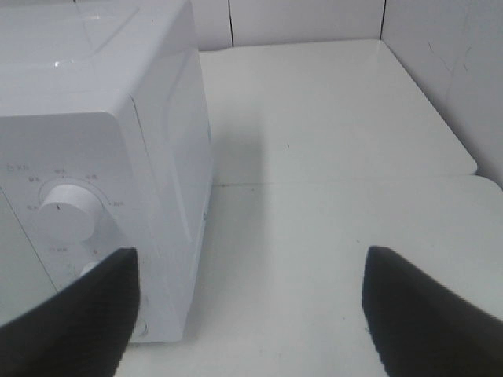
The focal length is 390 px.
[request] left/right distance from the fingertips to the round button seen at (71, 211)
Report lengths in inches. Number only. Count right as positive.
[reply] -4.5
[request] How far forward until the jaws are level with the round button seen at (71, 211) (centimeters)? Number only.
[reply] 13.1
